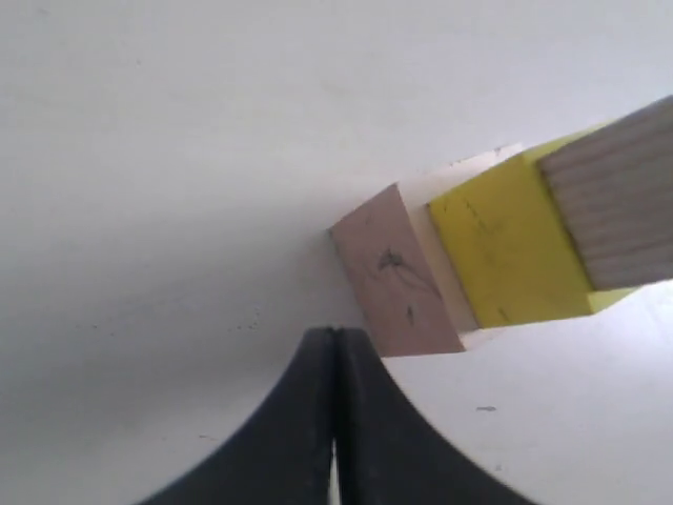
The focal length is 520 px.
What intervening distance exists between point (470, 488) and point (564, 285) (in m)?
0.133

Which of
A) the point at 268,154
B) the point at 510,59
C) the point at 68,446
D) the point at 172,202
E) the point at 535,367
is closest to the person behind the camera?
the point at 68,446

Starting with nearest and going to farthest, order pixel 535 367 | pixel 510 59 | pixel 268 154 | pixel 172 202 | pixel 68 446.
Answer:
pixel 68 446
pixel 172 202
pixel 268 154
pixel 535 367
pixel 510 59

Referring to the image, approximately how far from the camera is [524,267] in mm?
190

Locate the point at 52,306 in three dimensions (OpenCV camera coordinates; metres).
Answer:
(-0.126, 0.035, 0.233)

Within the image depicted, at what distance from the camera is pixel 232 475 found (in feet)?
0.207

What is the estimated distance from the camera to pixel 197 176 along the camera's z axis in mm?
274

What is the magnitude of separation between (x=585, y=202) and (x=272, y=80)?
200 millimetres

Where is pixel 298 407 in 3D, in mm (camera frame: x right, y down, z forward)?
(-6, 28, 82)

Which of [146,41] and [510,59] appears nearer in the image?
[146,41]

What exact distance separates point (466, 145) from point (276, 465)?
0.316 metres

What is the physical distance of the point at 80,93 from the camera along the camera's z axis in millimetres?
260

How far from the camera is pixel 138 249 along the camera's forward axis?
25.3 centimetres

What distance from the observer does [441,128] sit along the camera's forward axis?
0.348 metres

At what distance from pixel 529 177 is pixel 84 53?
0.224m

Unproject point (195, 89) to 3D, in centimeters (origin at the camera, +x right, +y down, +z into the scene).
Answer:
(-7.6, -7.6, 28.5)

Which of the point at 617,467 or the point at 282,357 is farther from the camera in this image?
the point at 617,467

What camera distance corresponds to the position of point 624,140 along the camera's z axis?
0.146 metres

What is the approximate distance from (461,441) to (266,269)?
14.7cm

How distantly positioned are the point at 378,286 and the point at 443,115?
0.484 feet

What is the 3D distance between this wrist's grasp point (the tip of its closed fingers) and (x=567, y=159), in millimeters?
99

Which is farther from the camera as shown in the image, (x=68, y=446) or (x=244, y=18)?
(x=244, y=18)

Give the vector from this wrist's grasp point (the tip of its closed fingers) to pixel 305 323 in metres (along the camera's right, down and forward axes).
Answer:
(-0.017, 0.019, 0.157)

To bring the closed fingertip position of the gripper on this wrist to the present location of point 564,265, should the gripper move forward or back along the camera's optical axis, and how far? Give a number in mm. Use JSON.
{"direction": "forward", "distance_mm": 56}

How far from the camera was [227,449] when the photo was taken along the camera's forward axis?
0.070 metres

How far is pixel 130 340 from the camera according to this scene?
0.242 metres

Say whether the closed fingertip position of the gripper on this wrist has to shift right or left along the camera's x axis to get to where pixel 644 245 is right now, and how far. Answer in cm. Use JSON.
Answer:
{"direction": "right", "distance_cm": 8.8}
